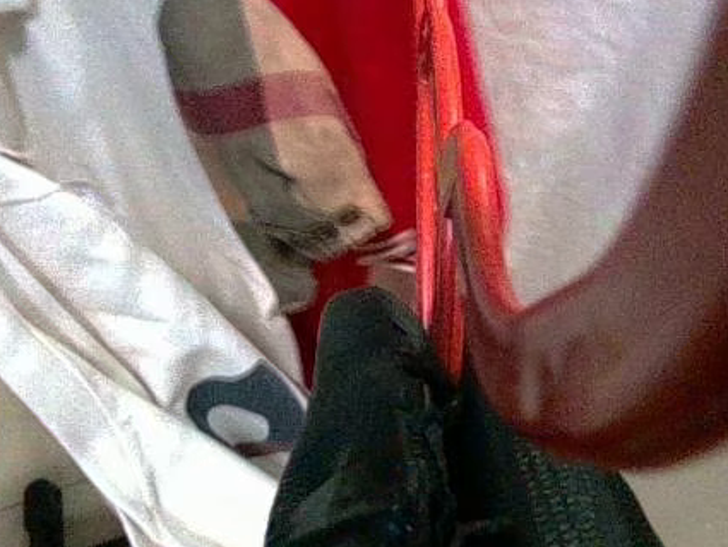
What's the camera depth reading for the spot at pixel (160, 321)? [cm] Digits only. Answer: 25.6
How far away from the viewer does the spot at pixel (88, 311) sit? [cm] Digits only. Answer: 24.5
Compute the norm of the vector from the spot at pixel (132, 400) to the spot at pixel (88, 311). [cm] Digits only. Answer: 3.5
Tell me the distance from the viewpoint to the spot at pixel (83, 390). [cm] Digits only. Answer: 23.8
